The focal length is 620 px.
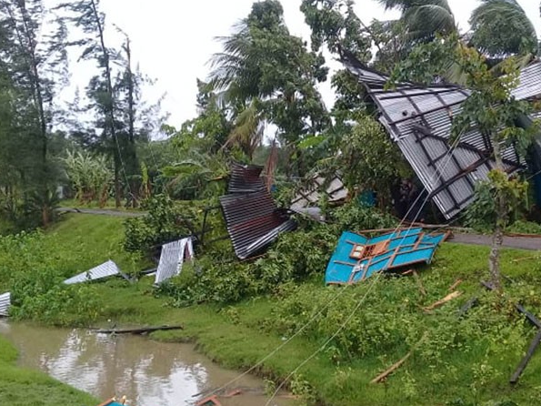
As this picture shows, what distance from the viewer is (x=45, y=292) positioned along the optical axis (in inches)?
568

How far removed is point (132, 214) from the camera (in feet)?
74.5

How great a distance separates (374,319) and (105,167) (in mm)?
21298

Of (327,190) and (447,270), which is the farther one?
(327,190)

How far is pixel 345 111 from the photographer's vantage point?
15359 millimetres

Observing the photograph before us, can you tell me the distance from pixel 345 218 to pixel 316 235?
29.2 inches

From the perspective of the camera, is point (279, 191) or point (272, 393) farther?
point (279, 191)

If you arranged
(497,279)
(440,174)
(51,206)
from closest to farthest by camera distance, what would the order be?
(497,279) → (440,174) → (51,206)

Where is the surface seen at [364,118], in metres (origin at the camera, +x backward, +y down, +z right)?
(-14.71, -2.02, 2.25)

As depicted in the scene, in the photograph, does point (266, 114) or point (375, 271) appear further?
point (266, 114)

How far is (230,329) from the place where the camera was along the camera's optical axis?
1144 centimetres

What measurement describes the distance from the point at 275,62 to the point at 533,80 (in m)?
7.28

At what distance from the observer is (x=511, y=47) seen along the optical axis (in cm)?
1646

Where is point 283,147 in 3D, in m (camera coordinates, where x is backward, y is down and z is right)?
(-22.33, -2.03, 0.46)

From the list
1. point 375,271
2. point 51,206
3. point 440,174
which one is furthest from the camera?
point 51,206

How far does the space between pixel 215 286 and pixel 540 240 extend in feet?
21.0

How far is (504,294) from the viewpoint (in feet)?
28.2

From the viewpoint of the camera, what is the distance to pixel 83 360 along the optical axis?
1106 centimetres

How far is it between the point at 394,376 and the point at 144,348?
5209 mm

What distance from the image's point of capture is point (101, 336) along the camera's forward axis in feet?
40.4

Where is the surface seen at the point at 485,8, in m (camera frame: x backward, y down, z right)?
(-17.57, -5.62, 6.21)

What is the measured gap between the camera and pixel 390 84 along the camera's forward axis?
11648 millimetres

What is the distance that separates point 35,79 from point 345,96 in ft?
43.8
